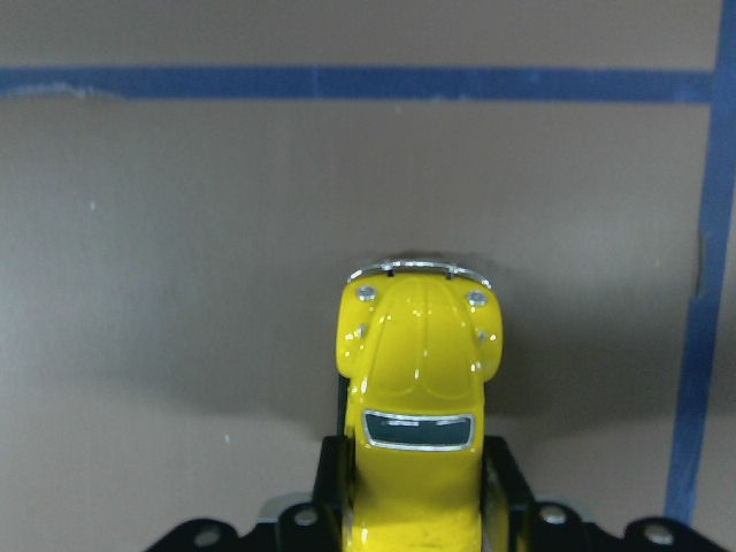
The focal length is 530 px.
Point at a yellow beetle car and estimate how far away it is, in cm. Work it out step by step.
Location: (420, 338)
Endpoints: (346, 405), (483, 405)
Size in the image = 483 - 346 = 137 px
Actual size ≈ 3.5 cm
Depth = focal length × actual size / size in the image = 530 × 3.5 / 137 = 13.5 cm
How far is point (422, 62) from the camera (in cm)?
15.3
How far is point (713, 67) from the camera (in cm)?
15.5
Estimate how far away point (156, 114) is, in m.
0.156
